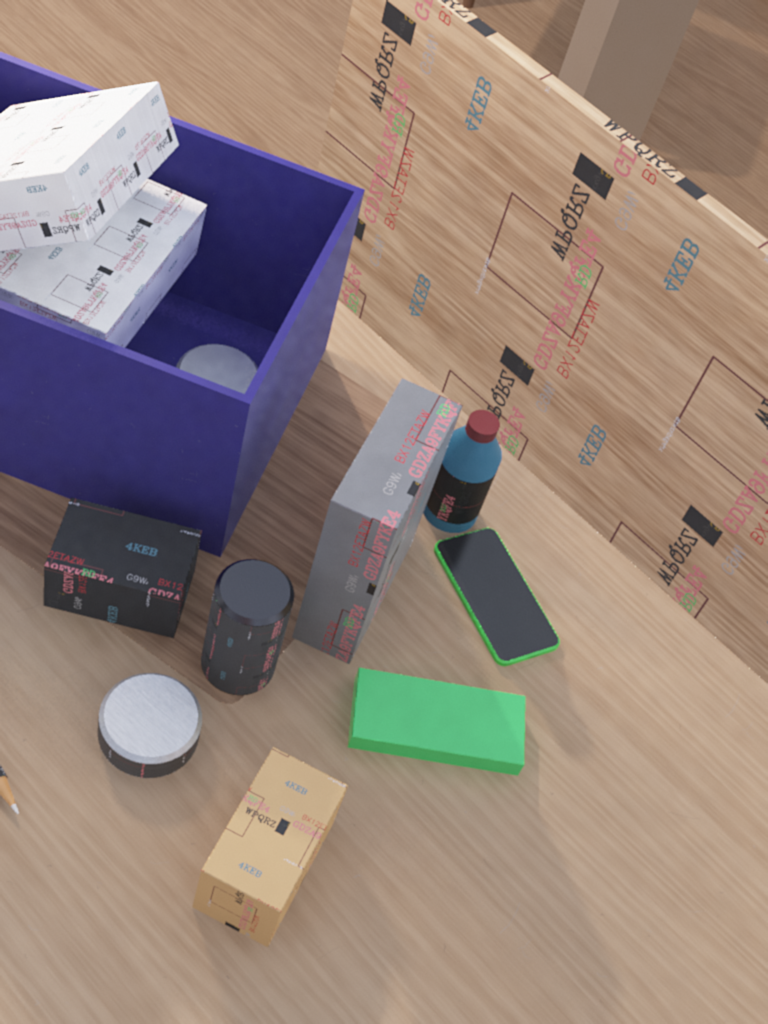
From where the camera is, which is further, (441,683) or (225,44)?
(225,44)

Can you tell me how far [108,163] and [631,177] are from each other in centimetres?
61.1

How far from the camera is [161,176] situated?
141.5 cm

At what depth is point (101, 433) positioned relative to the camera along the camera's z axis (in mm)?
1262

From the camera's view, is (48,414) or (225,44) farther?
(225,44)

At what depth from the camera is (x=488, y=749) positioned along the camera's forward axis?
1.254m

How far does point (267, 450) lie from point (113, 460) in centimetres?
16.2

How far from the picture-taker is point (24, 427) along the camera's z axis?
1.290 metres

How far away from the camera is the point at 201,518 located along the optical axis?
1.308m

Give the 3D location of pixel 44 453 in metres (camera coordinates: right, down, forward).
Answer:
(-0.308, -0.053, 1.309)

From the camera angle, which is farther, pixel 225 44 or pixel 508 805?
pixel 225 44

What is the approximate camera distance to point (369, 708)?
4.117 feet

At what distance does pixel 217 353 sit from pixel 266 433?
6.07 inches

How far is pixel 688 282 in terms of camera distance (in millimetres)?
1581

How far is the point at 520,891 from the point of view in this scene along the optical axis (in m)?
1.204

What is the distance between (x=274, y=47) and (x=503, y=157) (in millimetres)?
1747

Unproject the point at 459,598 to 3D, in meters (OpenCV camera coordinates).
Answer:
(0.072, 0.082, 1.370)
